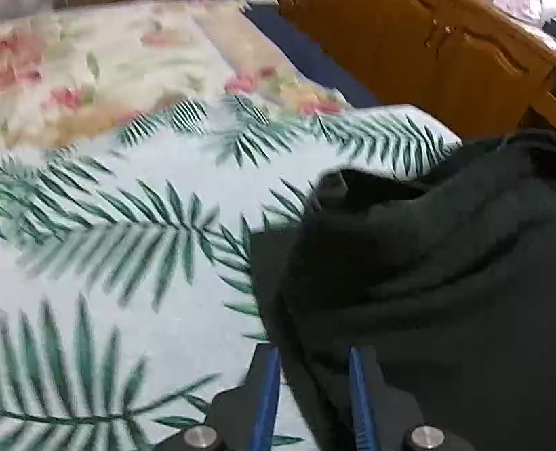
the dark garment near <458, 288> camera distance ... 7.0 in
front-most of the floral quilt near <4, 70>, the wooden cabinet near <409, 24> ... the floral quilt
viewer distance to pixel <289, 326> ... 7.1 in
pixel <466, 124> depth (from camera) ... 48.2 in
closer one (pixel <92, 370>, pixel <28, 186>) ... pixel <92, 370>
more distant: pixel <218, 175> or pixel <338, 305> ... pixel <218, 175>
